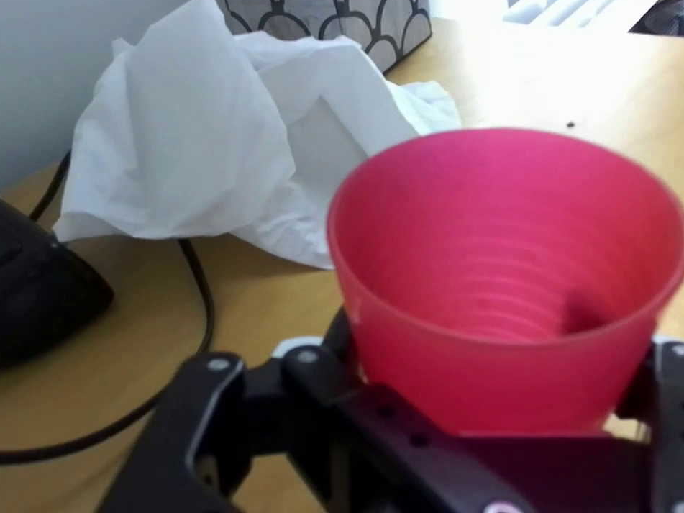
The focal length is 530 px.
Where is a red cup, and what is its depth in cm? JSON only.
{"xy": [511, 242], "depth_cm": 14.5}
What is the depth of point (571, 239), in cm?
13.6
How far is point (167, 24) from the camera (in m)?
0.219
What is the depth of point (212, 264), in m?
0.256
